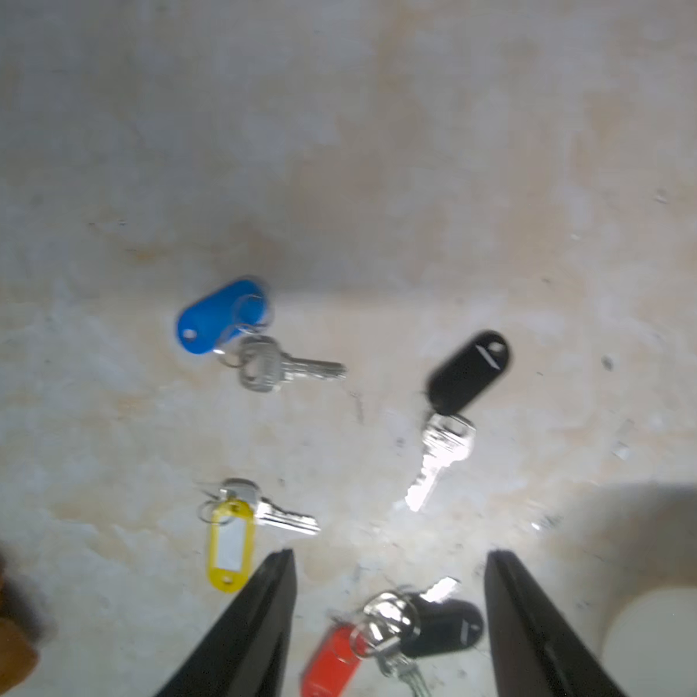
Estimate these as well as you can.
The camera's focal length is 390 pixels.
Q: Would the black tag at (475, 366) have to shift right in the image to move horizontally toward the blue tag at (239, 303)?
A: no
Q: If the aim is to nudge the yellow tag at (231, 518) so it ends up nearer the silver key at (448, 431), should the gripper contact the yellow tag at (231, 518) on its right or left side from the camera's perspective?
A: left
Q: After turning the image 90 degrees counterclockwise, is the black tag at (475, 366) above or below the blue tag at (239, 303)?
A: above
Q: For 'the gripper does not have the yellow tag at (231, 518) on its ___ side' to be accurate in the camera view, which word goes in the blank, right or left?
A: right
